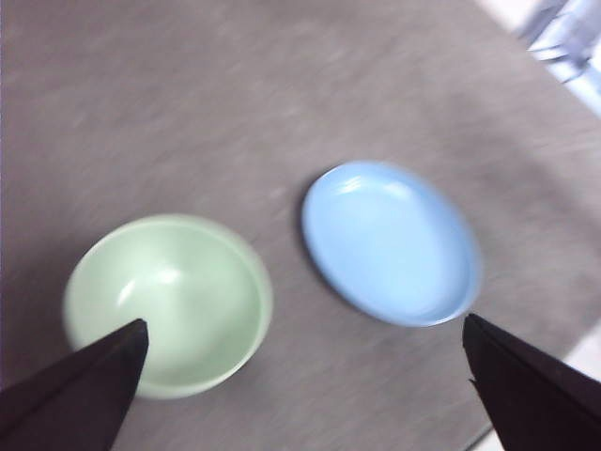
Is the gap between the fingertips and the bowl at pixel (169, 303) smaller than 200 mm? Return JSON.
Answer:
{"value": false}
